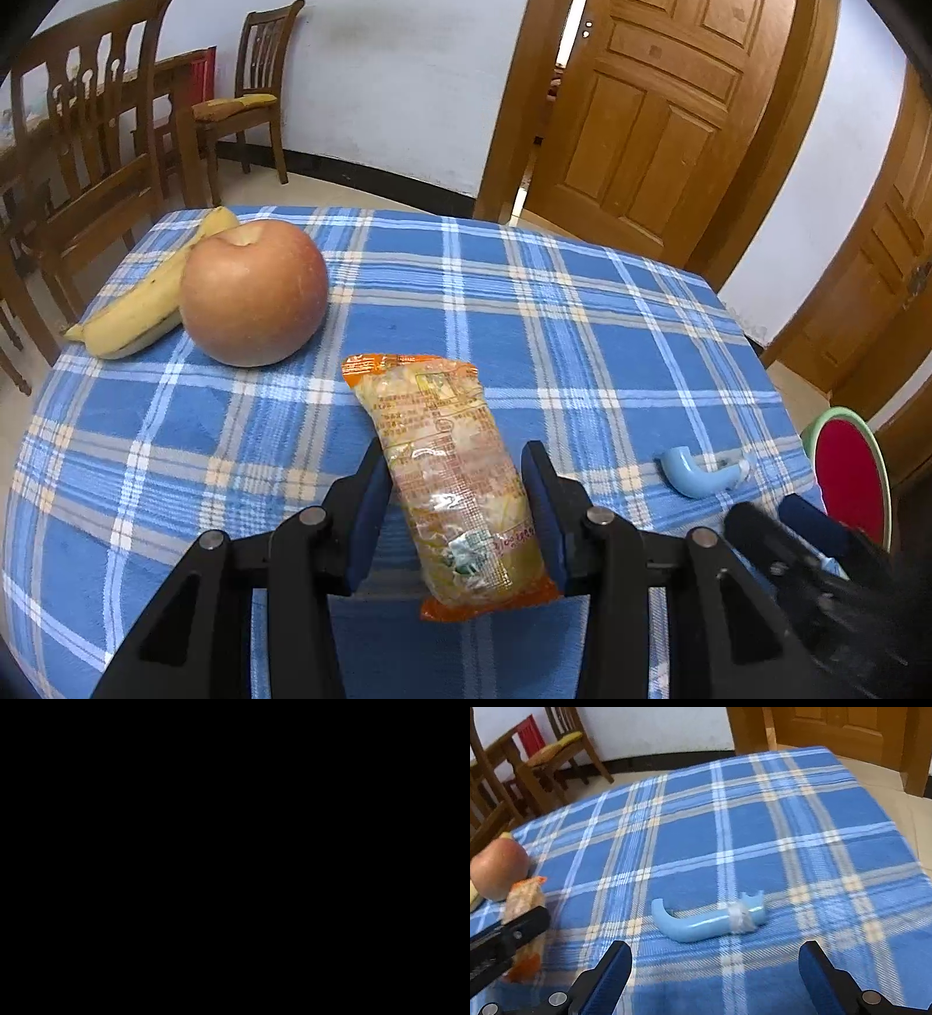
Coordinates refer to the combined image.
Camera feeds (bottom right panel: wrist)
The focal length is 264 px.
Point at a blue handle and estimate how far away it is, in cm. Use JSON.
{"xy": [709, 920], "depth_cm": 14.8}
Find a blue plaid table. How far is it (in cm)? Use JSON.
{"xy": [809, 822], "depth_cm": 20.6}
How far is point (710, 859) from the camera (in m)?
0.20
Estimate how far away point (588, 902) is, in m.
0.20
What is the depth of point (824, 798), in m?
0.22
